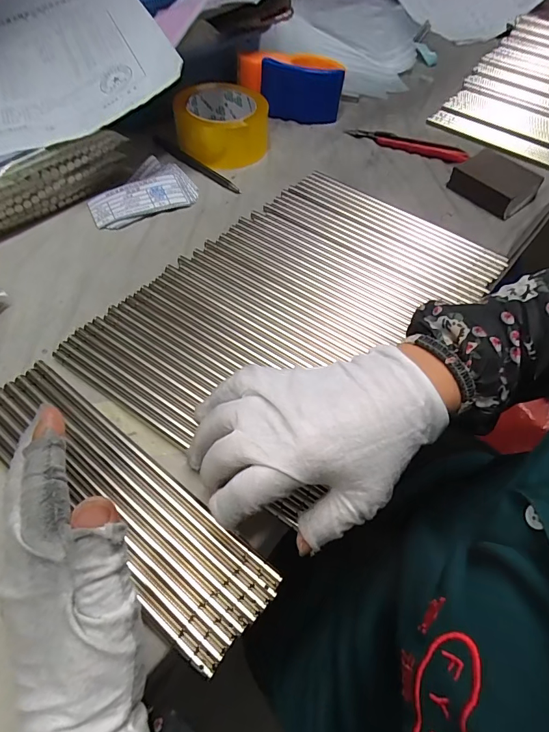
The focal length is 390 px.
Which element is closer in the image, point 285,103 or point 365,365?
point 365,365

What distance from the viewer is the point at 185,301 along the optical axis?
337 millimetres

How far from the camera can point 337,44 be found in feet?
1.964

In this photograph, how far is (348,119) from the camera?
531 mm

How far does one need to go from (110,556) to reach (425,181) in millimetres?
481

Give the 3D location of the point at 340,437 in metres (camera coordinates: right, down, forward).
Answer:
(0.034, 0.037, 0.205)

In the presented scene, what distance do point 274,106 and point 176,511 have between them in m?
0.511

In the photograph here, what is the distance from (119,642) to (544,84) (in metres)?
0.804

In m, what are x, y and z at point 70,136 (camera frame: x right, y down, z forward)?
(-0.183, -0.206, 0.353)

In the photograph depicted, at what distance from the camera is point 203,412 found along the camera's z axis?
259mm

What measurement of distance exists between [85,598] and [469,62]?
35.17 inches

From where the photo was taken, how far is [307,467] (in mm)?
202

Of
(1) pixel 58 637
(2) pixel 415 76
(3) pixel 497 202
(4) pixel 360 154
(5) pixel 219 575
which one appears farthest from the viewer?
(2) pixel 415 76

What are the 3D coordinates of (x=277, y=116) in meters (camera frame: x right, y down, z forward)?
(0.004, -0.332, 0.524)

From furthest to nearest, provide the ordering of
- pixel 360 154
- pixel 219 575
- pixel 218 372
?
pixel 360 154 → pixel 218 372 → pixel 219 575

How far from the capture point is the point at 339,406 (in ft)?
0.697

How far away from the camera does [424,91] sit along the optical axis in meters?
0.599

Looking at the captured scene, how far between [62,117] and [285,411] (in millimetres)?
356

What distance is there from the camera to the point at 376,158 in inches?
18.69

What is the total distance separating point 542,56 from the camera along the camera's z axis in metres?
0.600

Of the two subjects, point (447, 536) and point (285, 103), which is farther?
point (285, 103)

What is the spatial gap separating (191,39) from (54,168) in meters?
0.230

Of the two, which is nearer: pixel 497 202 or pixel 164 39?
pixel 164 39
